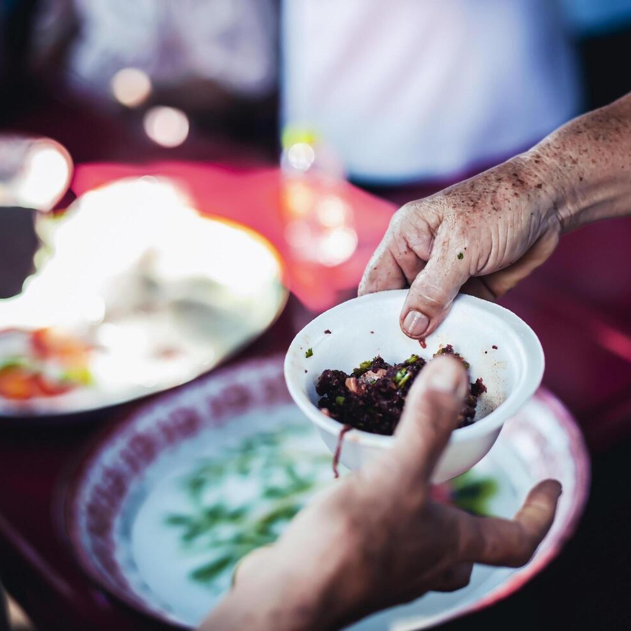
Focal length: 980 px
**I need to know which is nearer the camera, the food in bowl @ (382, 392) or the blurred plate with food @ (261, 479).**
the food in bowl

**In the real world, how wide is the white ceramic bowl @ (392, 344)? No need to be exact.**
11 centimetres

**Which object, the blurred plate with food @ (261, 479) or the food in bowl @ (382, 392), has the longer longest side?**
the blurred plate with food

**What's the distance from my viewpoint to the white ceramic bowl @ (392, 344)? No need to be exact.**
45 centimetres

